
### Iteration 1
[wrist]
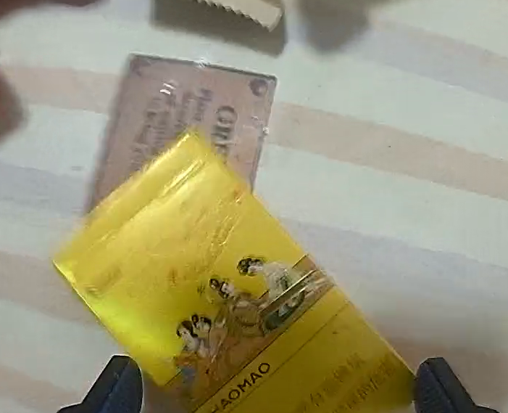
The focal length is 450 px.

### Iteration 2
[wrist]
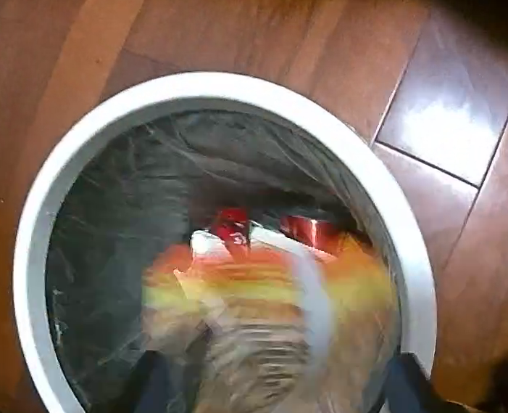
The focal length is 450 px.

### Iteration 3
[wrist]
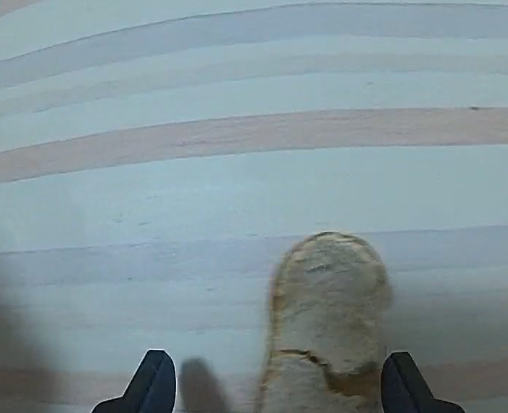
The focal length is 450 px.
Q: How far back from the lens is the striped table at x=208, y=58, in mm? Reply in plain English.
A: That's 151 millimeters.
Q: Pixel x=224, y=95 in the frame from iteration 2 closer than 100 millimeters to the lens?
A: no
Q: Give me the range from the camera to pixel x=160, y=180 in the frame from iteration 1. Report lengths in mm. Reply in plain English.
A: The depth is 119 millimeters.
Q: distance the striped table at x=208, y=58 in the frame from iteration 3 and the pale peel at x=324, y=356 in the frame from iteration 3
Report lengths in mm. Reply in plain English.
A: Straight line: 105 millimeters.
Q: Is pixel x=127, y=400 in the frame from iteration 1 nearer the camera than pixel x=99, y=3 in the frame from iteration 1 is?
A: yes
